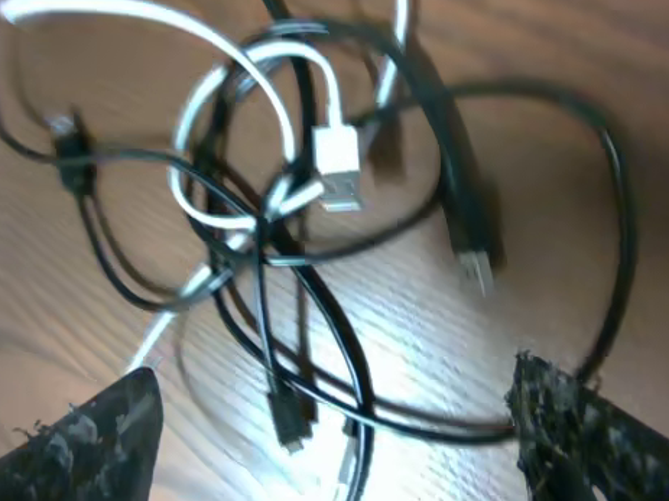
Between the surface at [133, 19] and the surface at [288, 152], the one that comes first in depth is the surface at [288, 152].
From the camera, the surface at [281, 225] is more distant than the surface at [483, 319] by 2.8 centimeters.
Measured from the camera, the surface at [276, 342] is 19.2 centimeters away.
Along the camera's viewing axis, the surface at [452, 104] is 16.4 centimeters out.
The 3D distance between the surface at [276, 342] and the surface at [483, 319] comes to 8.2 centimeters.
